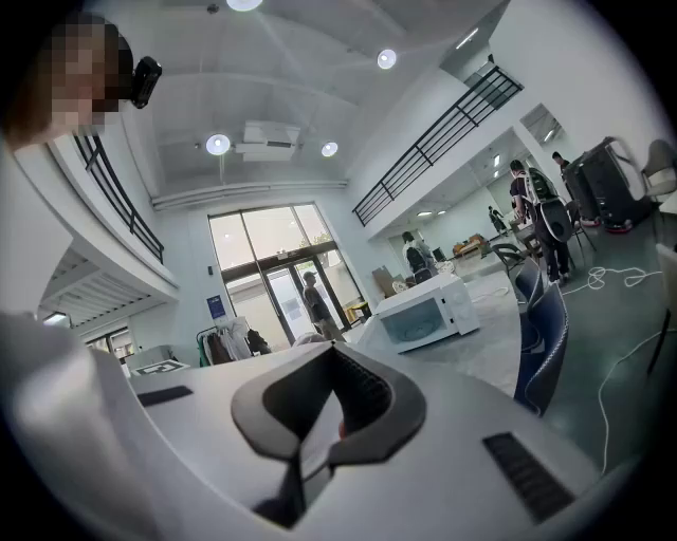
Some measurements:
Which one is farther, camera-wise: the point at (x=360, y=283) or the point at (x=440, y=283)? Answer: point at (x=360, y=283)
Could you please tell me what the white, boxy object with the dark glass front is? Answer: It looks like a white microwave oven.
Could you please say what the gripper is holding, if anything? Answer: Nothing that can be clearly seen.
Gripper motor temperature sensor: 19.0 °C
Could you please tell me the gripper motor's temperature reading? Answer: 19.0 °C
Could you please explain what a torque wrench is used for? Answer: A torque wrench is used to tighten bolts or nuts to a specific torque.
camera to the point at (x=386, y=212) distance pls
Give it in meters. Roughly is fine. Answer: 4.8
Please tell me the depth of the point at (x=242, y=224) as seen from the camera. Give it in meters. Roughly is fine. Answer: 3.9
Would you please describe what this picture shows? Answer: A wide-angle view from a gripper shows a bright, high-ceilinged room with a white microwave, a rack of clothes, chairs, glass doors, railings on an upper level and several people standing around.
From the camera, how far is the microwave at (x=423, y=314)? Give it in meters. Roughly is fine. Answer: 0.8
